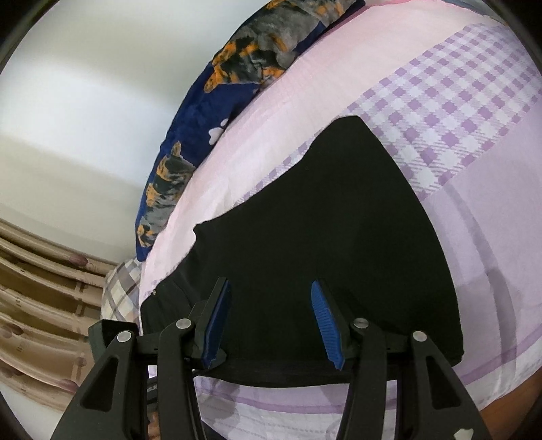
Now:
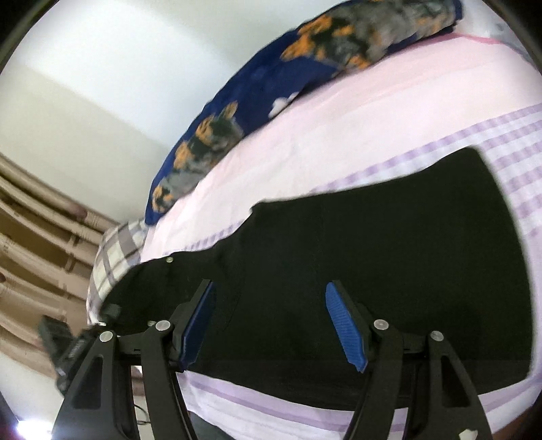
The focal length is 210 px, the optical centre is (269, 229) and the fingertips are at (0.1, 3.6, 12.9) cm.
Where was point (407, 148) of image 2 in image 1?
[302, 141]
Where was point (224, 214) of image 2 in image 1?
[186, 239]
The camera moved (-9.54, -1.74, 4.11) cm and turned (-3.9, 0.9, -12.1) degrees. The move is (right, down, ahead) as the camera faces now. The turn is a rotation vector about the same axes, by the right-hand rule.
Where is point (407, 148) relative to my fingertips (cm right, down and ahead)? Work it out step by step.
Same point in image 1: (302, 141)
Lens distortion: too large to triangulate
Depth ≈ 18.2 cm
Right of the camera ≈ 15.3 cm
Down from the camera ≈ -9.0 cm
Offset = (right, down, depth) - fingertips = (15.3, -9.0, 18.2) - (0.1, 3.6, 12.9) = (15.2, -12.6, 5.3) cm
Between the fingers? no
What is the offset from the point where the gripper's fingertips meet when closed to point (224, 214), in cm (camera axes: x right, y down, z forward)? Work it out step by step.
Same point in image 1: (186, 239)
Lens distortion: too large to triangulate
Depth ≈ 37.5 cm
Right of the camera ≈ -8.3 cm
Down from the camera ≈ -2.7 cm
Offset = (right, down, depth) - fingertips = (-8.3, -2.7, 37.5) - (0.1, 3.6, 12.9) = (-8.4, -6.3, 24.6) cm
Between the fingers? no
